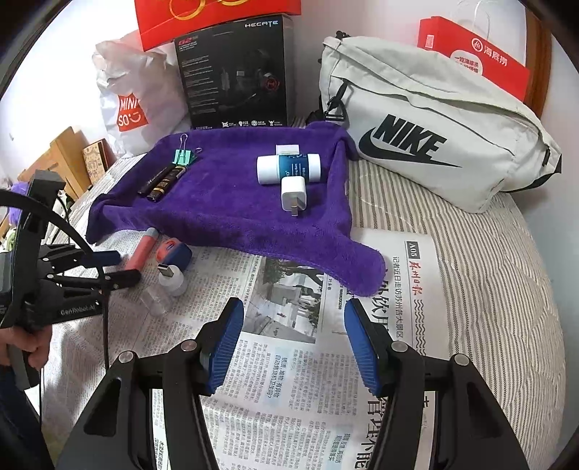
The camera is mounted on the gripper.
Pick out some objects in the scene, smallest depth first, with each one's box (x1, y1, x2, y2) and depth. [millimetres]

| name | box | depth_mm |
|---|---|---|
| newspaper | [153, 229, 449, 470] | 132 |
| pink tube | [124, 228, 159, 271] | 207 |
| white power adapter | [281, 176, 307, 217] | 227 |
| white blue bottle | [257, 154, 321, 185] | 249 |
| purple towel | [86, 122, 385, 296] | 260 |
| teal binder clip | [173, 133, 196, 166] | 319 |

